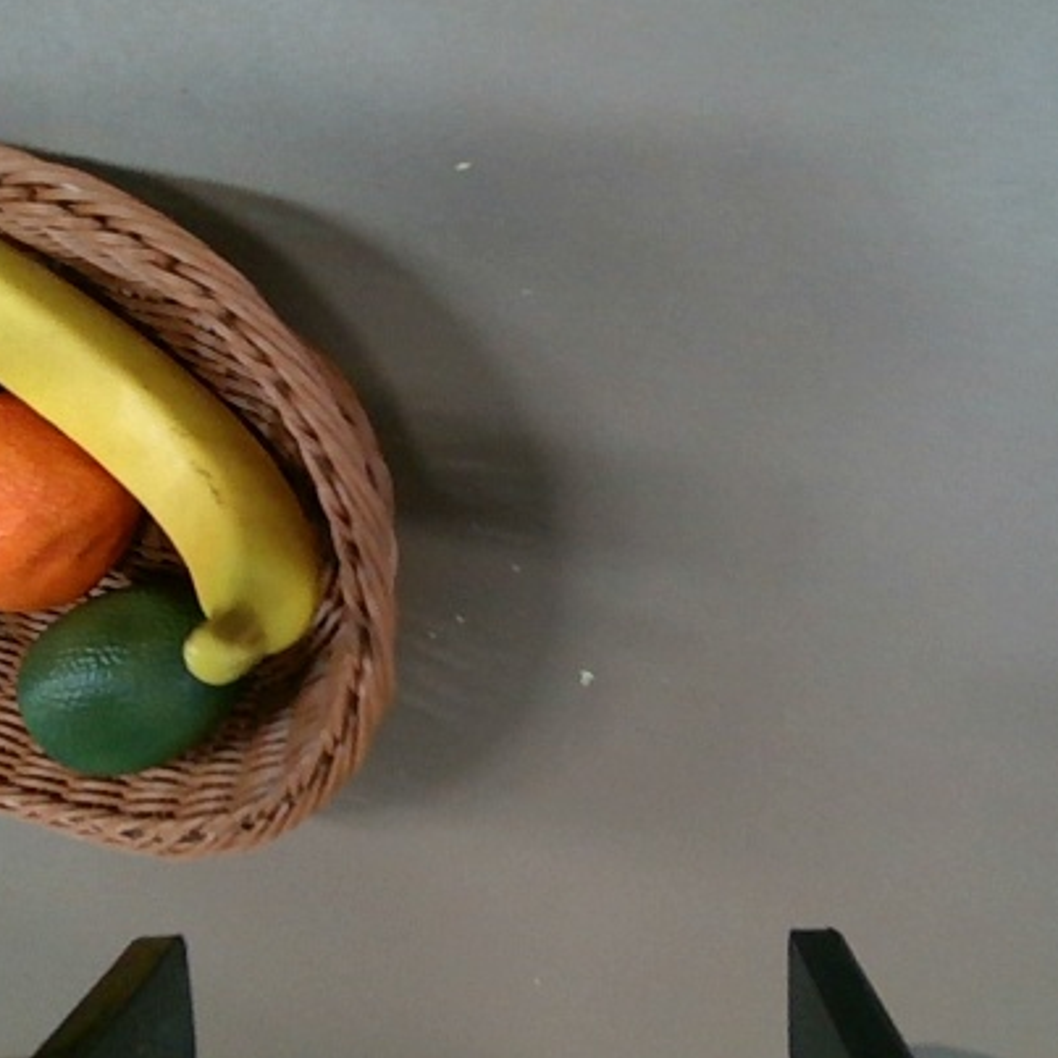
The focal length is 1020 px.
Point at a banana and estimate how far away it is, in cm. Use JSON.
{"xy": [6, 313], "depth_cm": 31.0}
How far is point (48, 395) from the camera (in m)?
0.314
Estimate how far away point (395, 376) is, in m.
0.346
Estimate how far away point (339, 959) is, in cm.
46.8
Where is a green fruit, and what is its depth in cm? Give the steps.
Location: (111, 697)
Opposite edges: (78, 605), (164, 762)
Size in pixels = √((164 - 78)² + (762 - 605)²) = 179 px
Real size ≈ 6.3 cm
Depth = focal length × real size / size in pixels = 1020 × 6.3 / 179 = 35.9 cm
